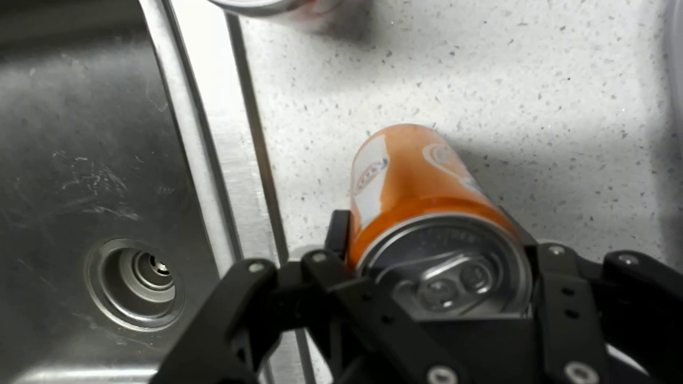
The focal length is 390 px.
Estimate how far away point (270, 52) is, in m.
0.203
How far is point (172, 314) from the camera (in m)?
0.446
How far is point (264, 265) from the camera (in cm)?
11.8
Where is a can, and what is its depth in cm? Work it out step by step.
Location: (435, 244)
Endpoints: (350, 223), (508, 219)
Span in pixels = √((508 - 350)² + (223 - 219)²) = 158 px
Actual span ≈ 5.3 cm
Depth = focal length · actual span / span in pixels = 390 · 5.3 / 158 = 13.1 cm
